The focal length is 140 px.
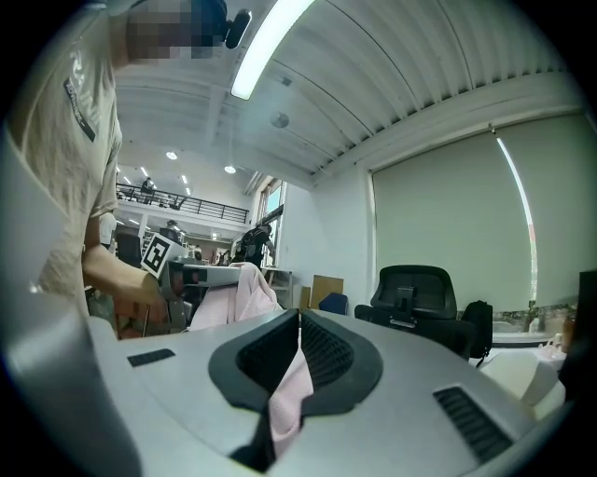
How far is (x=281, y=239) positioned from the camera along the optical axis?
3600 millimetres

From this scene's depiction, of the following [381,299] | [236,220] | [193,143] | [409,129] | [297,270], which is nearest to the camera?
[381,299]

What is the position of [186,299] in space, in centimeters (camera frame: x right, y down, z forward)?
(-19.1, 10.3, 18.6)

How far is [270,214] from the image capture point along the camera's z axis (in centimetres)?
516.6

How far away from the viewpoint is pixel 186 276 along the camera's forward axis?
0.184m

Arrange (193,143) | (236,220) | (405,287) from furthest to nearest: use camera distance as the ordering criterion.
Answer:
1. (236,220)
2. (193,143)
3. (405,287)

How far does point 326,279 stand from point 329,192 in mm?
1443

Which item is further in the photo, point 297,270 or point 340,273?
point 297,270

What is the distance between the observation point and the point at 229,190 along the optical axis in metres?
6.586

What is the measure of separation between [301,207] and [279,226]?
1565mm

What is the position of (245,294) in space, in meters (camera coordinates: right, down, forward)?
(-0.084, 0.087, 0.200)

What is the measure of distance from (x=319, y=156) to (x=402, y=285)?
2307 millimetres

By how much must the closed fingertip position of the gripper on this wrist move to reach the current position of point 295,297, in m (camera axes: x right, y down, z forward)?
(-0.091, 1.012, 2.293)

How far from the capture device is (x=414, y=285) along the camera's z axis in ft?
1.362

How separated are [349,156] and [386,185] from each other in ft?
2.440

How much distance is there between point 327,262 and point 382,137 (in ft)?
6.404

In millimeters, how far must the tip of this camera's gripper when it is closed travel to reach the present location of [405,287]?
510

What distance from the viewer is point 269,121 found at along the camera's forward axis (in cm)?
152.3

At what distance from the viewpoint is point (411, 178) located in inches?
55.10

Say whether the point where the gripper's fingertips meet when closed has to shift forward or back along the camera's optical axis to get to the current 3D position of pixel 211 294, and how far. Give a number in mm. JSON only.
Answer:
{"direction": "forward", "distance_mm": 92}

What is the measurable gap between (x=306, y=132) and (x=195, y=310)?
7.262 feet

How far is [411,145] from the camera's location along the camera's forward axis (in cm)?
128.1

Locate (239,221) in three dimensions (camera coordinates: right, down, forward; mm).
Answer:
(-3177, -873, 6915)

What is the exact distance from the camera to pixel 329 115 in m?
1.378

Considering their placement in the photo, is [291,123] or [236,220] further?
[236,220]

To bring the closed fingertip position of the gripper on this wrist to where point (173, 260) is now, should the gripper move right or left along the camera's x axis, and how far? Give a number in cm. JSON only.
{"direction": "left", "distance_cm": 20.0}

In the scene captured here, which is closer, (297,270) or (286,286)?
(286,286)
